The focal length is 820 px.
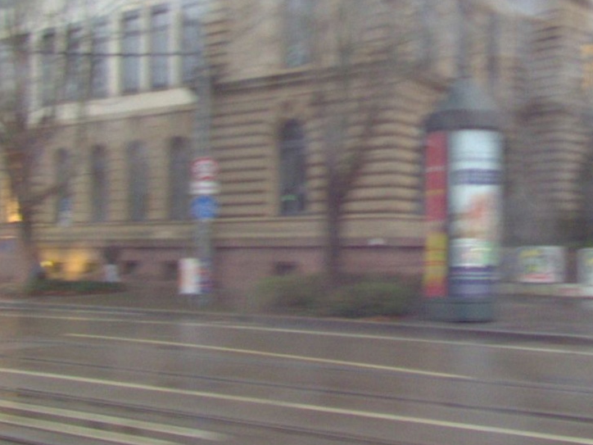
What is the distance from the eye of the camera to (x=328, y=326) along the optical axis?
17693 millimetres

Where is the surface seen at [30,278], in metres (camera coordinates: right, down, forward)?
(-7.98, 1.67, 26.66)

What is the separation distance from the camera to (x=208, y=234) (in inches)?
1120

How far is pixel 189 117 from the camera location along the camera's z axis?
30.5 metres

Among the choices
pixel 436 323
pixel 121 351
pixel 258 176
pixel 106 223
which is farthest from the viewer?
pixel 106 223

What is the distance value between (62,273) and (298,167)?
9276 mm

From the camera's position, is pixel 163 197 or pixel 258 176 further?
pixel 163 197

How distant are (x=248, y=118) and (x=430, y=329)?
45.6 feet

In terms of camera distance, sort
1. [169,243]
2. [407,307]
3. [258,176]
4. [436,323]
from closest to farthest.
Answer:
1. [436,323]
2. [407,307]
3. [258,176]
4. [169,243]

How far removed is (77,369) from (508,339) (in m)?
7.72

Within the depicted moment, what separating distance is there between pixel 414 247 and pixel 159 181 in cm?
1094

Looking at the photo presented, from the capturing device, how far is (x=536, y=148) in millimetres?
30918

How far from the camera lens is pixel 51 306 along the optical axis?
23.9 meters

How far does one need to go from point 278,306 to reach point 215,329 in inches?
118

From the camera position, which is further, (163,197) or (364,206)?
(163,197)

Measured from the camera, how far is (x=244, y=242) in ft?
91.3

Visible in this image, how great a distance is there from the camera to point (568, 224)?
81.7 ft

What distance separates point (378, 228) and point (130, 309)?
7488mm

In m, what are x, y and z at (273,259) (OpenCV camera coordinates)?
(-0.69, 1.17, 27.11)

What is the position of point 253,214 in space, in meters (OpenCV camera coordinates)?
(-1.36, -0.26, 27.95)

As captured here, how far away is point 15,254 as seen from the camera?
29978 millimetres

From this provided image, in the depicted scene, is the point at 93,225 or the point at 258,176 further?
the point at 93,225

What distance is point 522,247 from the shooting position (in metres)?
24.4
